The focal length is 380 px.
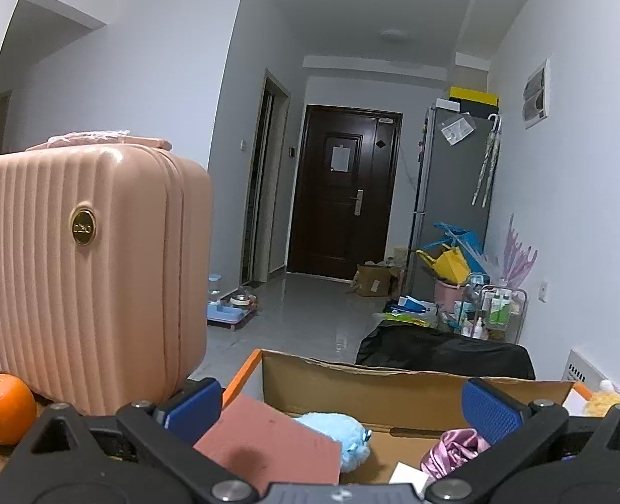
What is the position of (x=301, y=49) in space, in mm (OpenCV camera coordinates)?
(-146, -2376, 3969)

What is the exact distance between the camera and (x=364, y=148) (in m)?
4.42

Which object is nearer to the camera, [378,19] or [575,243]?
[575,243]

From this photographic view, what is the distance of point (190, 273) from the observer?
1.074ft

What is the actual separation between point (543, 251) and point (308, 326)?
183.5 centimetres

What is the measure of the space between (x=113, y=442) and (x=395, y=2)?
3.39 meters

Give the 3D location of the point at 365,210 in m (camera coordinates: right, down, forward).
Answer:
(0.658, -0.502, 4.505)

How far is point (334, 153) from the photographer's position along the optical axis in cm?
450.0

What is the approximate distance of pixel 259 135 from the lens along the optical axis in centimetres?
355.3

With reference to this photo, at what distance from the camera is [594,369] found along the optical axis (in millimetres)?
884

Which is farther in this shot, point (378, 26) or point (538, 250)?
point (378, 26)

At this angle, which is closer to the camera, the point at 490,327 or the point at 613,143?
the point at 613,143

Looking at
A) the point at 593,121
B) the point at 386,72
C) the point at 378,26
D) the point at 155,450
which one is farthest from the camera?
the point at 386,72

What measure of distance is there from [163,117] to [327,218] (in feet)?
8.30

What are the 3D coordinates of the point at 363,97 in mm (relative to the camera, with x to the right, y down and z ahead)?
(619, -1896, 4319)

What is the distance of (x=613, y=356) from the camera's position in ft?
2.65

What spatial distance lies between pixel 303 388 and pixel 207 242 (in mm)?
166

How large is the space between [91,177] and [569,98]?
1794mm

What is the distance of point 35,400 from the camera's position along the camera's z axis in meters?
0.28

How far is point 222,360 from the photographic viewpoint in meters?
2.10

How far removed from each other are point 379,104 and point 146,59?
2.78 meters

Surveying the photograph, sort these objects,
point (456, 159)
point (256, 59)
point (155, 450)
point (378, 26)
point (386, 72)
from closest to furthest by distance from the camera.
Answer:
1. point (155, 450)
2. point (456, 159)
3. point (256, 59)
4. point (378, 26)
5. point (386, 72)

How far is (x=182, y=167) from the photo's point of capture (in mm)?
305
